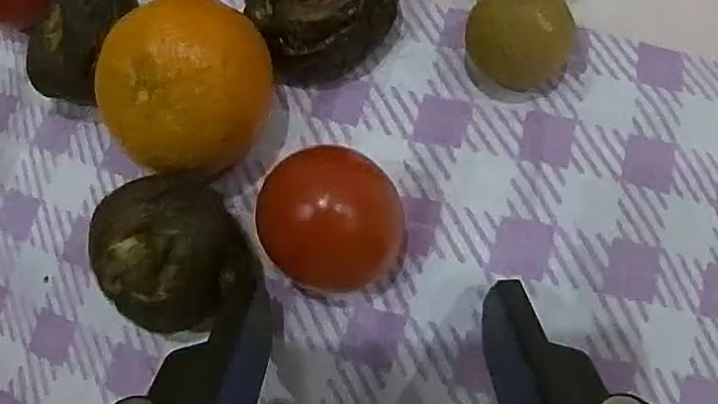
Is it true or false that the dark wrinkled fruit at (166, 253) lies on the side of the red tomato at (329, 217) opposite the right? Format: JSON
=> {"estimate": "true"}
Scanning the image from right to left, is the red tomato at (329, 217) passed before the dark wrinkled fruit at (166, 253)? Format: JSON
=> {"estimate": "yes"}
